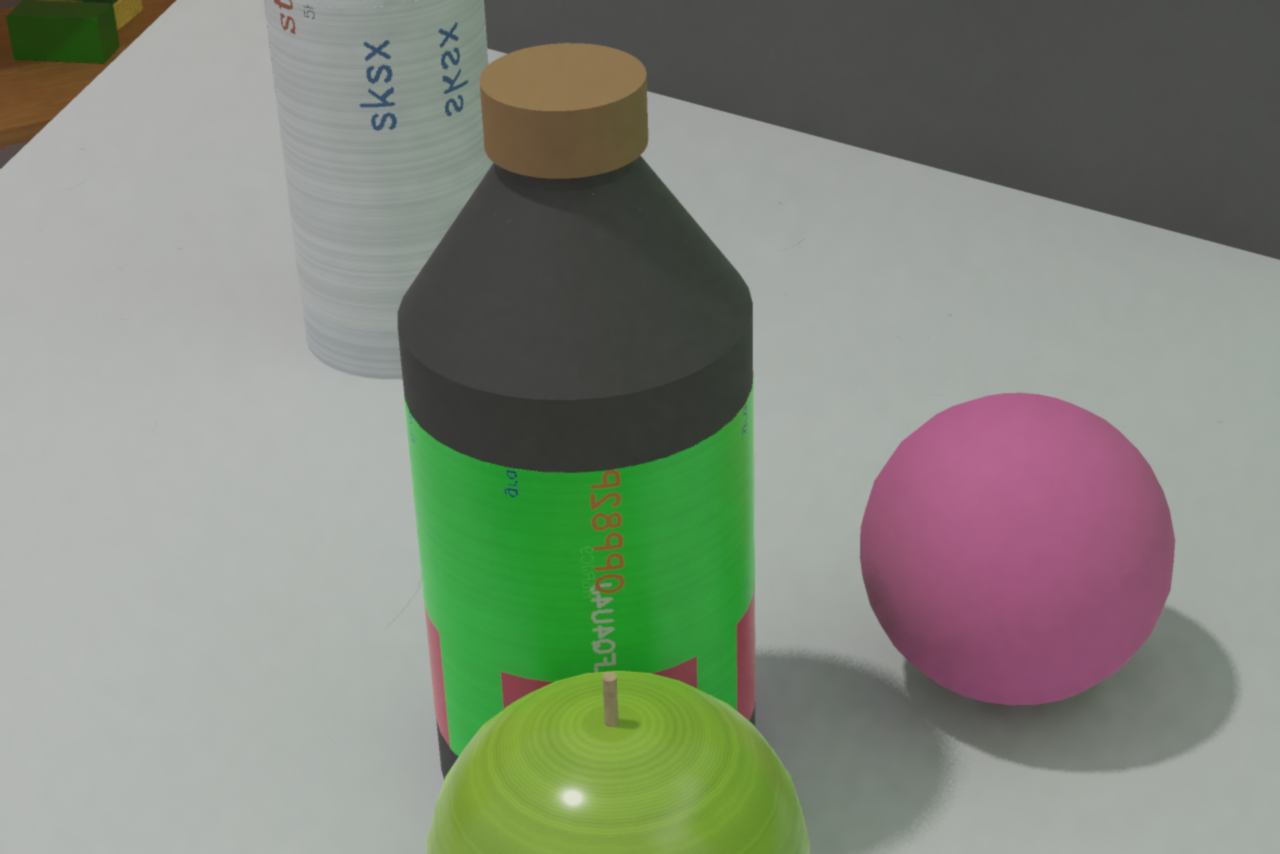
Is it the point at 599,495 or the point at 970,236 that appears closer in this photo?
the point at 599,495

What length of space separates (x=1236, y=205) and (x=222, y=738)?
339 mm

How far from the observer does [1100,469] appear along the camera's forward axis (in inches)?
18.85

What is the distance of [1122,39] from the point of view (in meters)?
0.677

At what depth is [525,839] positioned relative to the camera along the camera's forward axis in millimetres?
398

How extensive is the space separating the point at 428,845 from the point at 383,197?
0.754 feet

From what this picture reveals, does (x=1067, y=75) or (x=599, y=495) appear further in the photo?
(x=1067, y=75)

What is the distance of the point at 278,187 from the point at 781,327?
0.182 m

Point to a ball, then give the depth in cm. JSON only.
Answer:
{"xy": [1017, 549], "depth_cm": 47.1}

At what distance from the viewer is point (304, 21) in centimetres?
58.7

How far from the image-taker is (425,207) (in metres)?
0.612

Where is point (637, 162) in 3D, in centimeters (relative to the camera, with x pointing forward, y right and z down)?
(42.8, 0.0, -4.8)

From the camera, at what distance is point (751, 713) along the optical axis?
1.600ft

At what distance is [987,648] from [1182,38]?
10.11 inches

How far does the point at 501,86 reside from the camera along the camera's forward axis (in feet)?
1.371

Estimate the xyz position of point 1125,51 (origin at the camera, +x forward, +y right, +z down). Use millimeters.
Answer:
(678, 140, -108)

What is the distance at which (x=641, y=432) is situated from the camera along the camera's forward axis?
0.424 metres

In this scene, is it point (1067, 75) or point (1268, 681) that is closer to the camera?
point (1268, 681)
